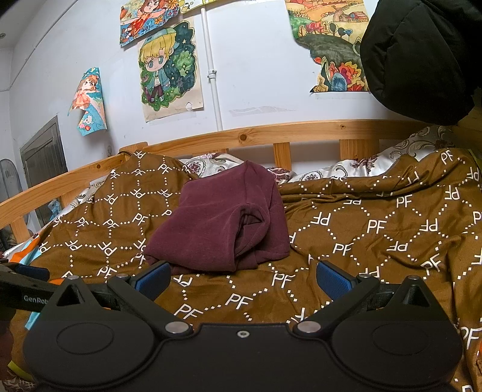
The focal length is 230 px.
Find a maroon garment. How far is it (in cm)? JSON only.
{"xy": [228, 222], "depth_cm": 32.2}
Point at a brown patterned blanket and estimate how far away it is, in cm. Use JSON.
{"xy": [414, 219], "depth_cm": 29.4}
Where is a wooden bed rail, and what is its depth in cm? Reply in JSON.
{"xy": [358, 136], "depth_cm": 53.9}
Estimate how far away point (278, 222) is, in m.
0.362
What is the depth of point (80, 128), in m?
0.622
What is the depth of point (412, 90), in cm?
26.6
